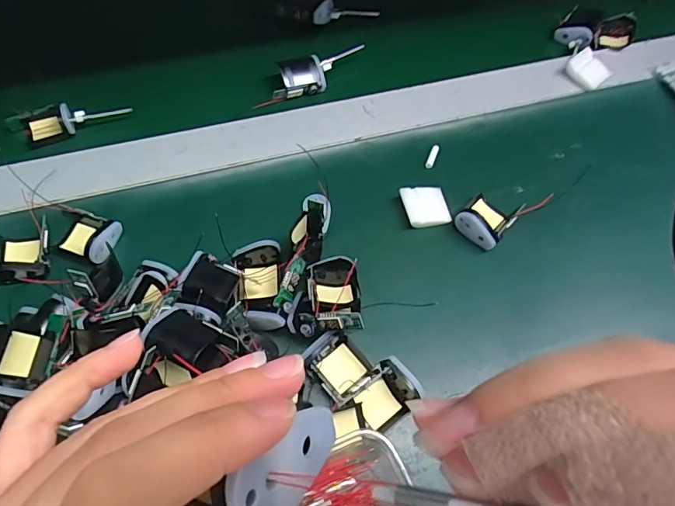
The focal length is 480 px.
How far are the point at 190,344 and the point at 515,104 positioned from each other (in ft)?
1.21

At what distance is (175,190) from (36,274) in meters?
0.12

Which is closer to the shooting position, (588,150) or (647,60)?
(588,150)

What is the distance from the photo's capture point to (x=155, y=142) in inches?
16.03

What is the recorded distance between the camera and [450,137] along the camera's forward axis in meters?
0.44

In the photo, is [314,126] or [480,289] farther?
[314,126]

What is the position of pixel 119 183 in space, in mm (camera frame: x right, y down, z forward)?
(-180, -57, 382)

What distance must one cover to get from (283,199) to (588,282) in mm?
248

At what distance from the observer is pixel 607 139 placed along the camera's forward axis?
47.2cm

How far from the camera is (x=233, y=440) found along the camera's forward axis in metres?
0.09

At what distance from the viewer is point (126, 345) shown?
5.41 inches

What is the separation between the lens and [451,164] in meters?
0.43

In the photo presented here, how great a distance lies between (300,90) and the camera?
0.45m

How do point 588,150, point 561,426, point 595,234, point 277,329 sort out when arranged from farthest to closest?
1. point 588,150
2. point 595,234
3. point 277,329
4. point 561,426

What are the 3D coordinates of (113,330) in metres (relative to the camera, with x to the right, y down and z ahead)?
(-0.141, 0.049, 0.292)

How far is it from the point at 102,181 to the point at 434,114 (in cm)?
30.0

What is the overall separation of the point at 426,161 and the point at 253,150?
0.15m

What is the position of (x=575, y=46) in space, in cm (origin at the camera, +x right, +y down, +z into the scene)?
(24.1, -21.0, 51.4)

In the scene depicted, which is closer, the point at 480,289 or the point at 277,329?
the point at 277,329

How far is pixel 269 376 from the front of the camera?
11.6cm

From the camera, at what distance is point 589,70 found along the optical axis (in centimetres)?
48.1

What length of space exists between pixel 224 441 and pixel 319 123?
37.3 centimetres

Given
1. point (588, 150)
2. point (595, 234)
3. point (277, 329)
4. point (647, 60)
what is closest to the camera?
point (277, 329)
